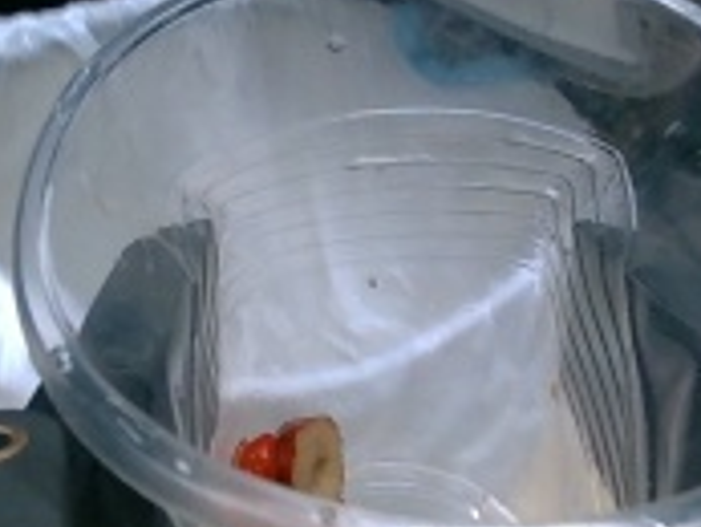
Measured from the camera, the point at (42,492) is 6 centimetres away.
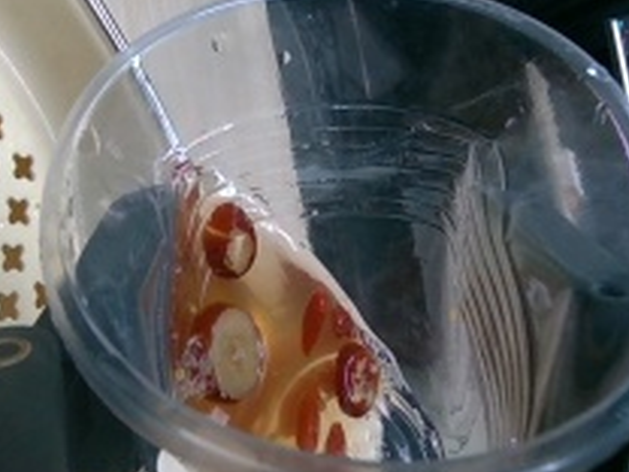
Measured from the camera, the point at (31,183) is 15 centimetres away.
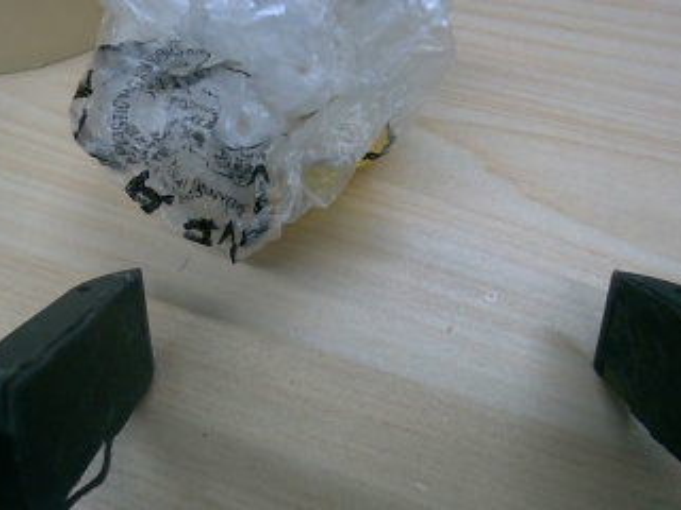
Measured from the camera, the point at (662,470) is 9 centimetres away.
